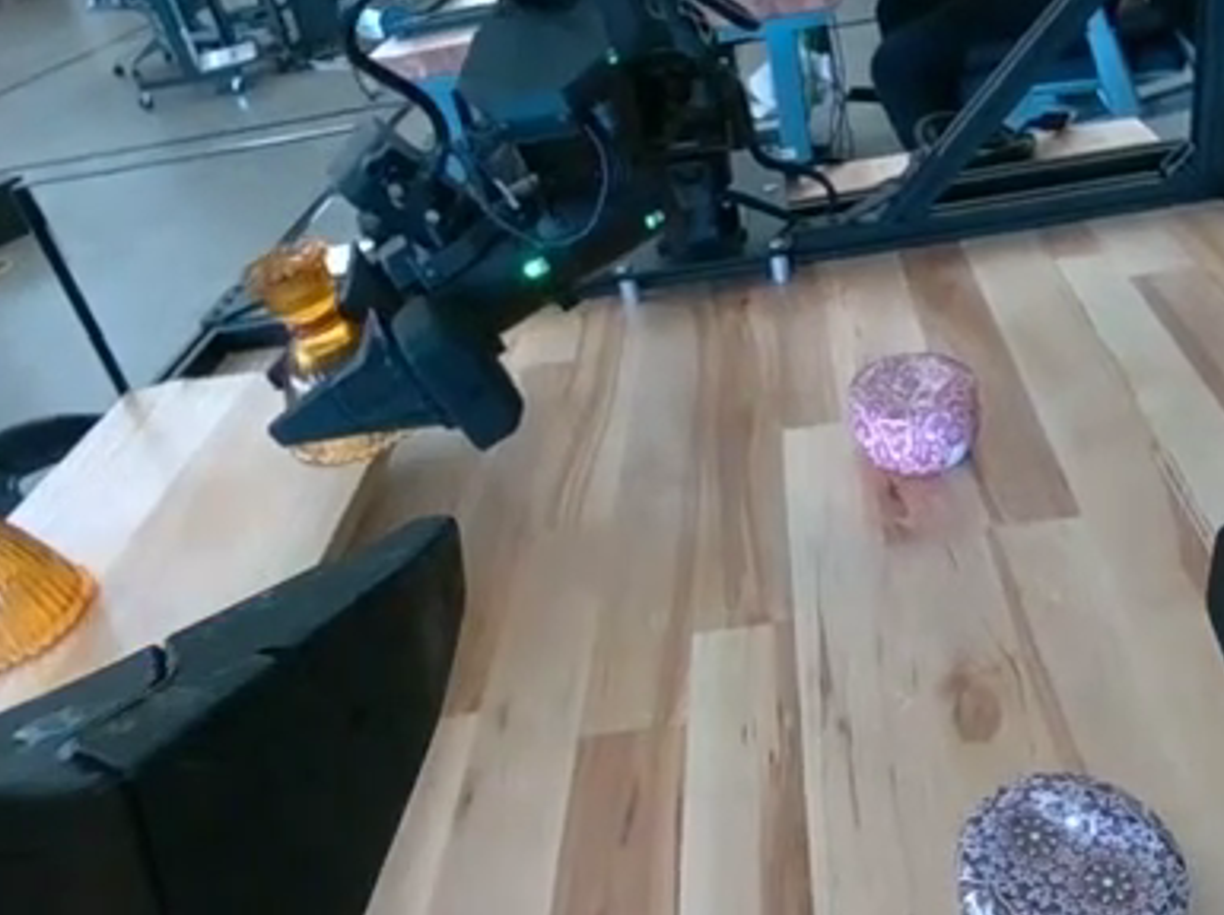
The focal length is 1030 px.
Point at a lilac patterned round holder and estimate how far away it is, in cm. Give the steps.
Position in the image: (1076, 887)
Edge pixels: (961, 873), (1187, 873)
Span in the image = 1187 − 961 = 226 px
Physical span ≈ 6.1 cm
Distance from the camera = focal length × physical span / span in the image = 1030 × 6.1 / 226 = 27.8 cm
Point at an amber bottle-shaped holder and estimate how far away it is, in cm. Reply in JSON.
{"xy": [1, 595], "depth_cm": 42.5}
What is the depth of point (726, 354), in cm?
65.6
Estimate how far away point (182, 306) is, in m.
2.930
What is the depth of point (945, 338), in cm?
62.8
